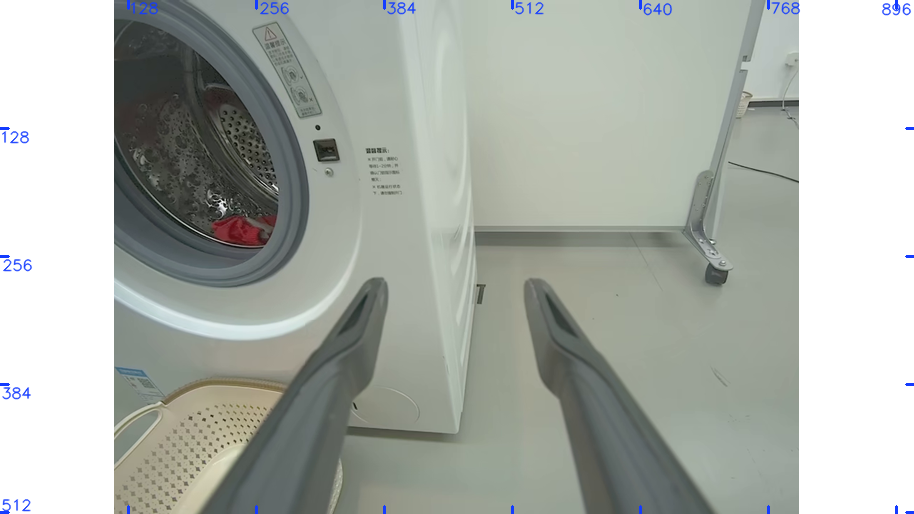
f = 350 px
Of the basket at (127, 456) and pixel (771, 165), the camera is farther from pixel (771, 165).
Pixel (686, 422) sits 20.6 inches from the camera.
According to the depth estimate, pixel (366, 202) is 12.9 inches from the camera.
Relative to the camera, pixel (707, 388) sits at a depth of 22.4 inches.
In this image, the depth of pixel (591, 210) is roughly 36.6 inches.
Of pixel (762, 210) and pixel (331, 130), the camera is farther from pixel (762, 210).
